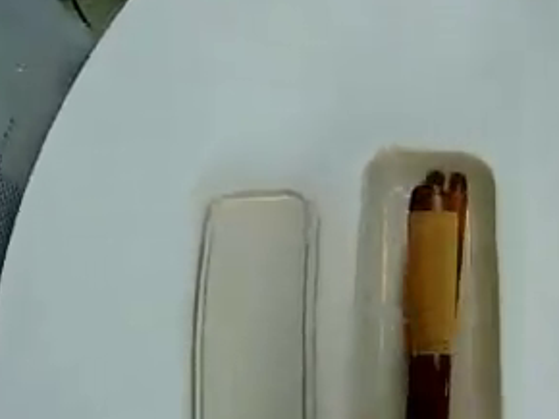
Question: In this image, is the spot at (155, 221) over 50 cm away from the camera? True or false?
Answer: False.

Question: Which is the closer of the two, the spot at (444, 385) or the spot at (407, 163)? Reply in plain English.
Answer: From the camera's viewpoint, the closer of the spot at (444, 385) and the spot at (407, 163) is the spot at (444, 385).

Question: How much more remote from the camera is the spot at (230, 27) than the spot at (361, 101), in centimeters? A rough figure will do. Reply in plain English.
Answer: Subtracting the depth of the spot at (361, 101) from that of the spot at (230, 27) gives 5 cm.

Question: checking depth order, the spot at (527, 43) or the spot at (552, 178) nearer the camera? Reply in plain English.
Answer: In this photo, of the spot at (527, 43) and the spot at (552, 178), the one closer to the camera is the spot at (552, 178).

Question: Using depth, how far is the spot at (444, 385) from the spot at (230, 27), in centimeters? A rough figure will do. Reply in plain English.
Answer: Between the spot at (444, 385) and the spot at (230, 27), the distance is 24 cm.

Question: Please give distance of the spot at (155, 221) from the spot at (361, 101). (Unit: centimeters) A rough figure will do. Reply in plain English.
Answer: In the real scene, the spot at (155, 221) and the spot at (361, 101) are separated by 12 cm, point to point.

